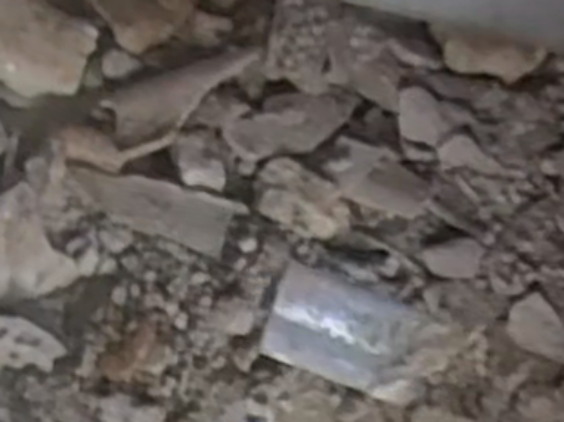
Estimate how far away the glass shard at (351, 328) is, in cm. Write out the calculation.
Opposite edges: (271, 305), (409, 358)
True size ≈ 3.6 cm
Size in pixels = √((409 - 271)² + (358 - 305)²) = 148 px
Focal length ≈ 1130 px
Depth = focal length × true size / size in pixels = 1130 × 3.6 / 148 = 27.5 cm
